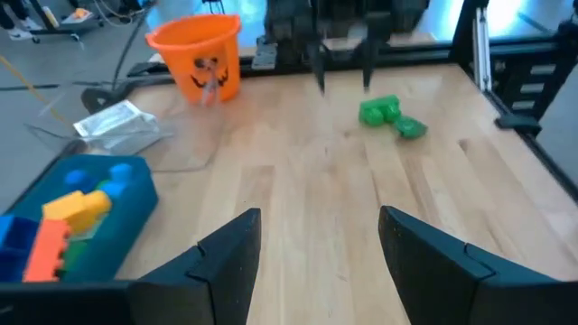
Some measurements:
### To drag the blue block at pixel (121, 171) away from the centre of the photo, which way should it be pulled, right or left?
Left.

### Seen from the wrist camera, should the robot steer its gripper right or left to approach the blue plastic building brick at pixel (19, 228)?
Left.

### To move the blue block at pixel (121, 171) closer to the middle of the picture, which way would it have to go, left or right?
Right.

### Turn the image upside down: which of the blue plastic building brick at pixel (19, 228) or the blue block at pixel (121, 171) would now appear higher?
The blue plastic building brick.

